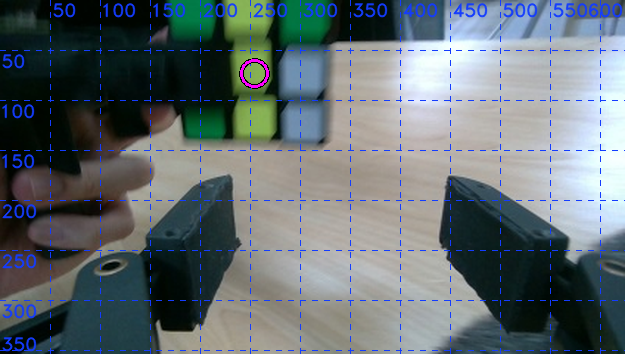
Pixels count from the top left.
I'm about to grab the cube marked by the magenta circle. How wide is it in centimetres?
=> About 1.4 cm.
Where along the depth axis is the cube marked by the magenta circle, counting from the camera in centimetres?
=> About 11.6 cm.
